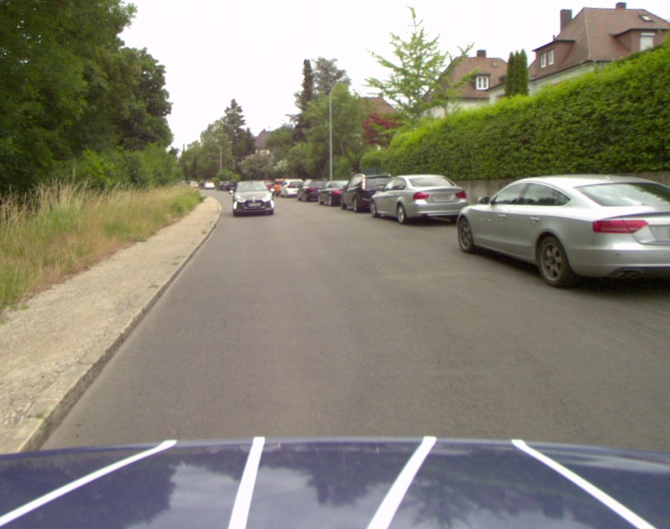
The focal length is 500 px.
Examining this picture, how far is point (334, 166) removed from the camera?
4188 cm

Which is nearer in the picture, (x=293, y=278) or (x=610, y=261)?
(x=610, y=261)

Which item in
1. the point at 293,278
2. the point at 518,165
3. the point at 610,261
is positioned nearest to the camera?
the point at 610,261

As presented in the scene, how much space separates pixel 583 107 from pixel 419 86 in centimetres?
2442

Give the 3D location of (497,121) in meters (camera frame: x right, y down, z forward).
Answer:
(4.99, -4.53, 16.28)

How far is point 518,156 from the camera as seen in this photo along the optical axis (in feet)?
49.6

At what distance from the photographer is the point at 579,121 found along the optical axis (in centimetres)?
1263

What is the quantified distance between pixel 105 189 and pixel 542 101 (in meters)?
13.0

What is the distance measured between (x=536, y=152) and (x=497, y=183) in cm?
233

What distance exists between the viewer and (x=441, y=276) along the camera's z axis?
27.2ft

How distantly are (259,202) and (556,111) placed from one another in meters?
11.0

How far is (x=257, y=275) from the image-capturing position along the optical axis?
838 cm

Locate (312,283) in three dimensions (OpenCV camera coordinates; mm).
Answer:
(-401, 269, 7822)

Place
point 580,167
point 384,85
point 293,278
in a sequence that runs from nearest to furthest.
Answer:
point 293,278 → point 580,167 → point 384,85

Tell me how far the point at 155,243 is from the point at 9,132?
295 inches

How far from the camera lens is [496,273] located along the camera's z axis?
856 cm

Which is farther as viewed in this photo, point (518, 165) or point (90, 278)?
point (518, 165)

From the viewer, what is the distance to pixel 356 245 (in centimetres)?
1181

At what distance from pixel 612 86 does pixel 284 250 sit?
7.95 metres

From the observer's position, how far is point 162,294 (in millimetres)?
6554

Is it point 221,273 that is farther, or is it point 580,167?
point 580,167

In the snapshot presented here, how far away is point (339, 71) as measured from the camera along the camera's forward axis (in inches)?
2470

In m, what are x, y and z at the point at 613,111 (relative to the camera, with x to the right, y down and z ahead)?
(5.79, -3.29, 11.32)
